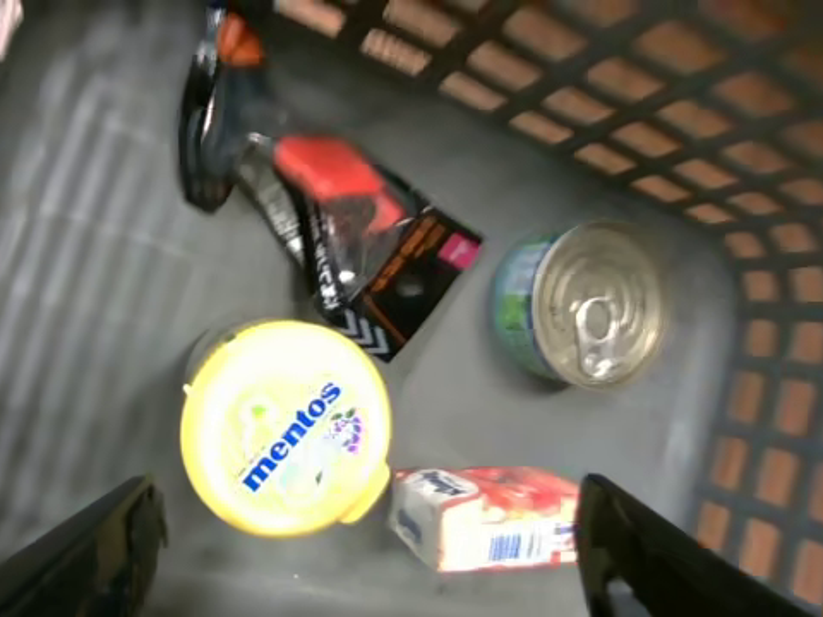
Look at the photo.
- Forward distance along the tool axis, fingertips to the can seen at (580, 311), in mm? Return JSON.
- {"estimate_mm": 148}
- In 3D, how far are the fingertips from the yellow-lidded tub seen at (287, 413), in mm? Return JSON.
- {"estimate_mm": 39}
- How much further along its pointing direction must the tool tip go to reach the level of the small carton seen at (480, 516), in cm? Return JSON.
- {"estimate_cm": 8.0}
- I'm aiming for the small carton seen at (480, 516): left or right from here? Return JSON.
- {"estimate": "right"}
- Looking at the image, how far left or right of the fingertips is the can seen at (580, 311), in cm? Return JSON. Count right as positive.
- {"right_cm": 9.3}
